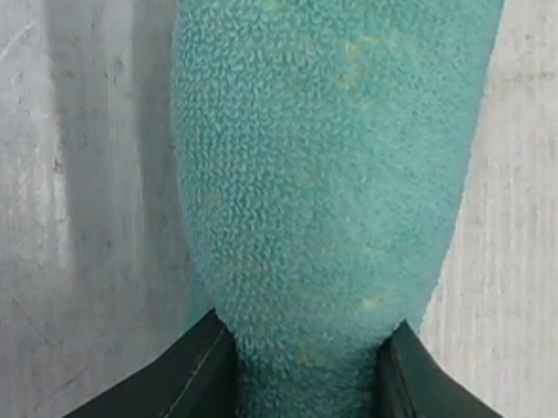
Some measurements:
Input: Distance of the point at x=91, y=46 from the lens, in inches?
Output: 5.8 in
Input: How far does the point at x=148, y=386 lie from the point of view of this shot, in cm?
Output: 9.9 cm
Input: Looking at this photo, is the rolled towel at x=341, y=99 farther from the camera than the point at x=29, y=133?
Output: no
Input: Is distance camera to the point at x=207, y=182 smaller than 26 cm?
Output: yes
